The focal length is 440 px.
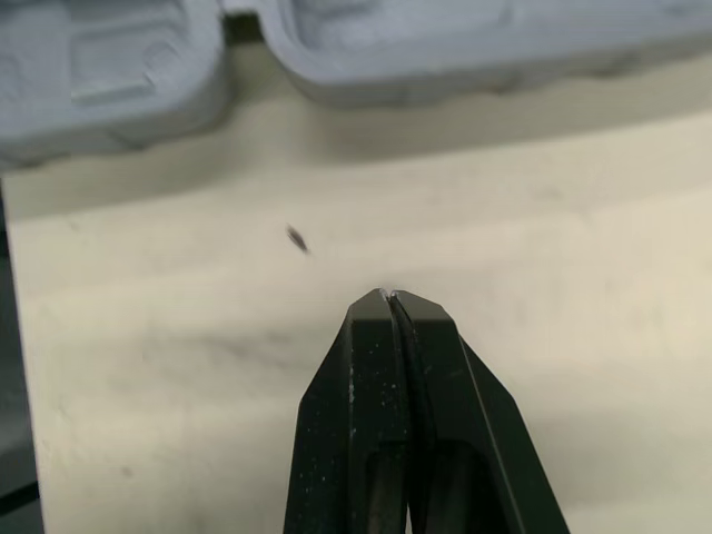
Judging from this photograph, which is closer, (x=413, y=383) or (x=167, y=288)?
(x=413, y=383)

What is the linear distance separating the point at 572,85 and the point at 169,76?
3.74 inches

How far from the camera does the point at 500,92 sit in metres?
0.108

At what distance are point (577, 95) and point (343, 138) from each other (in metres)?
0.061

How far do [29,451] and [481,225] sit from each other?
11.8 centimetres

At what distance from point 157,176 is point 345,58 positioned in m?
0.052

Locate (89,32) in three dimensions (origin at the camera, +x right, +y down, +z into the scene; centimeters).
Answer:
(-6.1, -5.4, 9.7)

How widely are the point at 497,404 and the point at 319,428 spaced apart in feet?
0.088

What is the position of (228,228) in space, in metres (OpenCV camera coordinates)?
(-0.031, -0.010, 0.105)

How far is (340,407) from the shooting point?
0.211 ft

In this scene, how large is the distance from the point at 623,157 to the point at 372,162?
63 mm

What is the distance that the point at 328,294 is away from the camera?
0.105 metres

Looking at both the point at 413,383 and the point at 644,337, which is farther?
the point at 644,337

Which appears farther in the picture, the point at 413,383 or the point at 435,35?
the point at 435,35

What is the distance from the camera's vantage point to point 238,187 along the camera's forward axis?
0.105 m

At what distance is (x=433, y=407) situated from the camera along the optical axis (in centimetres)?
6.2

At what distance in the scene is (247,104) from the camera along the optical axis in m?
0.105

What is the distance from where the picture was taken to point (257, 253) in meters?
0.105

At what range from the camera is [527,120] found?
0.352ft

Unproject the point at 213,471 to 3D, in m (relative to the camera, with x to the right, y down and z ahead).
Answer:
(-0.034, 0.047, 0.101)

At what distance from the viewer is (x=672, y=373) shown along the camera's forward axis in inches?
4.15
